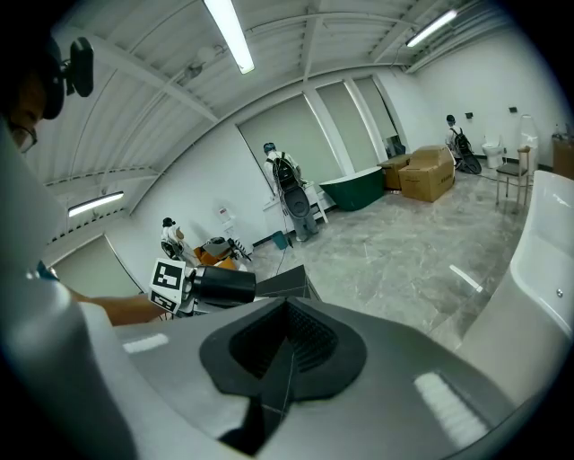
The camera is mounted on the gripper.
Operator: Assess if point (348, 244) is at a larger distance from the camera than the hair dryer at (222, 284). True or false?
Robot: true
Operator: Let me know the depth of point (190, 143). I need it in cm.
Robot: 217.7cm
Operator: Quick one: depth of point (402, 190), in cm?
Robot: 178.5cm
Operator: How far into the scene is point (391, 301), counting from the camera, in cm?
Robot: 78.0cm
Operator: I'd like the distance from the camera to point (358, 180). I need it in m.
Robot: 1.985m
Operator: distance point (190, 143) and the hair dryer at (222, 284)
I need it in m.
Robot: 3.280m
